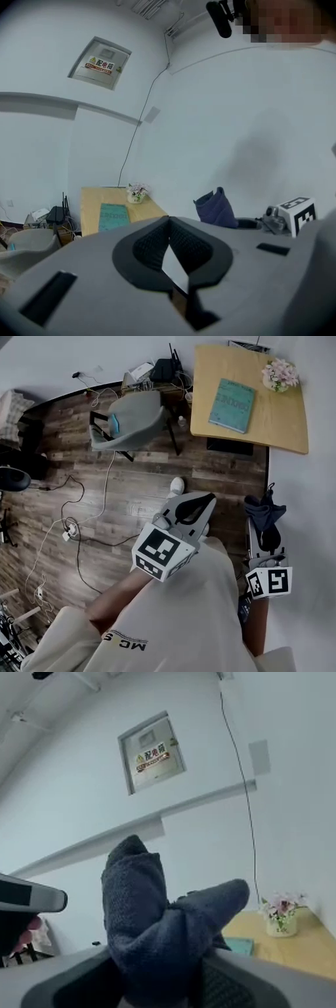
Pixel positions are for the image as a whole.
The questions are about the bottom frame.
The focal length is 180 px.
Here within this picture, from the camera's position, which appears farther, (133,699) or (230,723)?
(133,699)

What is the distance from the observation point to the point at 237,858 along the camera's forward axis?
42.81 inches

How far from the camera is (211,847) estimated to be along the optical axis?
115.3 cm

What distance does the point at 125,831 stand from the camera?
5.056ft

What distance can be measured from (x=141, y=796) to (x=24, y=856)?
2.051 metres

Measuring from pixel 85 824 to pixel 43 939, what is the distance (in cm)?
172.0

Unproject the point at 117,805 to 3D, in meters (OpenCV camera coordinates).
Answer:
(-0.407, -0.284, 1.389)

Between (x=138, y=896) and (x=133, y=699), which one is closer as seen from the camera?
(x=138, y=896)

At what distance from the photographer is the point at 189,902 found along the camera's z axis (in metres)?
0.095

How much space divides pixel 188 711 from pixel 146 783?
0.629 meters

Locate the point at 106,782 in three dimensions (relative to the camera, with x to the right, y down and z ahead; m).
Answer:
(-0.518, -0.505, 1.442)

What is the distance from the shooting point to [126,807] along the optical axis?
4.432ft

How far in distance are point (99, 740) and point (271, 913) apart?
6.018 ft

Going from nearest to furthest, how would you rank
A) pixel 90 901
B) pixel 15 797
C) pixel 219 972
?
pixel 219 972
pixel 90 901
pixel 15 797

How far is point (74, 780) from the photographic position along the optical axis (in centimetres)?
161.6

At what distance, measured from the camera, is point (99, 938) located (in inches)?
65.53

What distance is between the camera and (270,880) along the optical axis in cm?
99.9

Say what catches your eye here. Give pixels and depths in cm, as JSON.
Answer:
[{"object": "dark cloth", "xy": [154, 911], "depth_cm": 9.5}]
